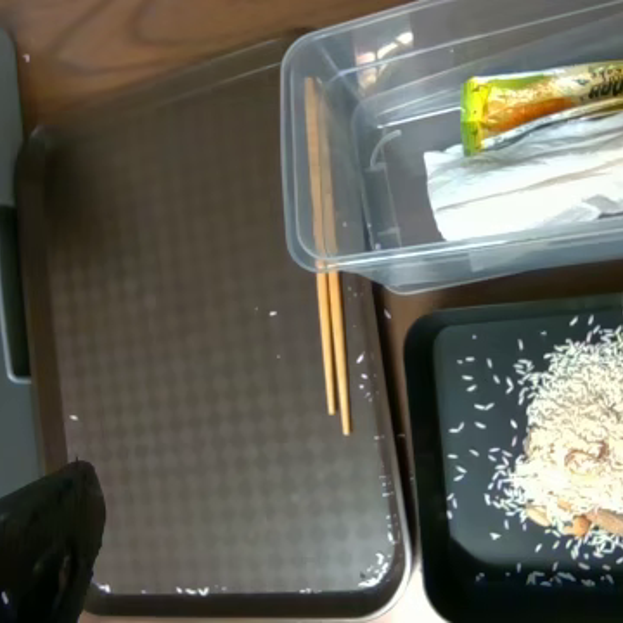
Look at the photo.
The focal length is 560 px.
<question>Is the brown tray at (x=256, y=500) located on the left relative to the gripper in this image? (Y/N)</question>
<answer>Y</answer>
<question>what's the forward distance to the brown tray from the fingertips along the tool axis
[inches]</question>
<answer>9.4 inches</answer>
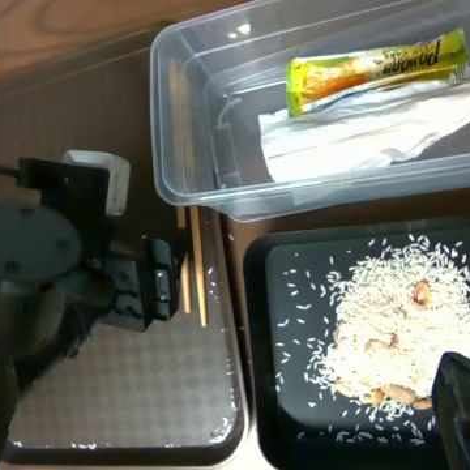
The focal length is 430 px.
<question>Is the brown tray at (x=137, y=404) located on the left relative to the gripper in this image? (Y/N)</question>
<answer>Y</answer>
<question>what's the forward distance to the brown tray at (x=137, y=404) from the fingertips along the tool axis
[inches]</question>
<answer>8.9 inches</answer>
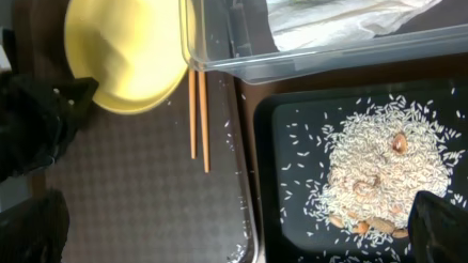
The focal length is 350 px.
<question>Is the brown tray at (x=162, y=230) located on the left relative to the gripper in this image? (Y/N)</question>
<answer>Y</answer>
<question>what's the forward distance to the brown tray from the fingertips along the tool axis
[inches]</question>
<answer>9.0 inches</answer>
